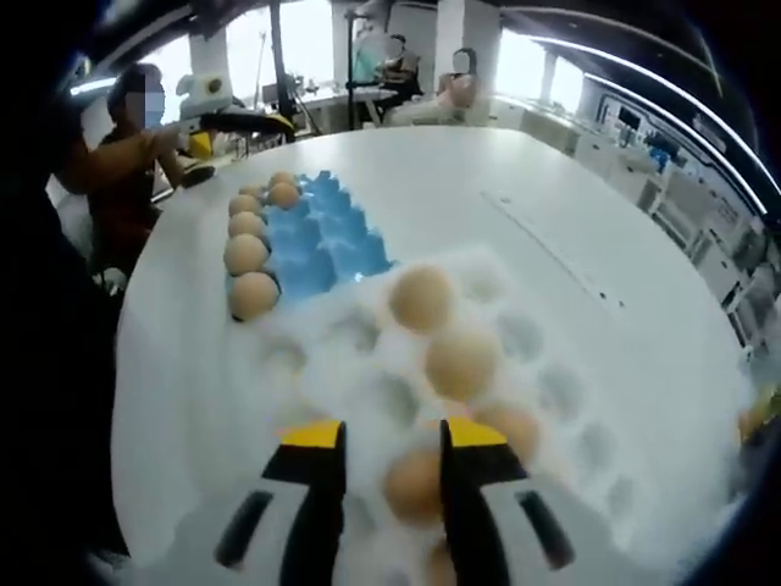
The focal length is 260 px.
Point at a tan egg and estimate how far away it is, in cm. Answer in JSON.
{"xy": [421, 296], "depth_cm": 16.3}
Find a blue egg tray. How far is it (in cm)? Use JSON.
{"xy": [321, 241], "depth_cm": 21.6}
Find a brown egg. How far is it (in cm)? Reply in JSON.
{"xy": [461, 357], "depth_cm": 14.0}
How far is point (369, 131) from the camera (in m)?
0.598
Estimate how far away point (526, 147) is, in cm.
60.7
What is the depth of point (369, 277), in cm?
19.3
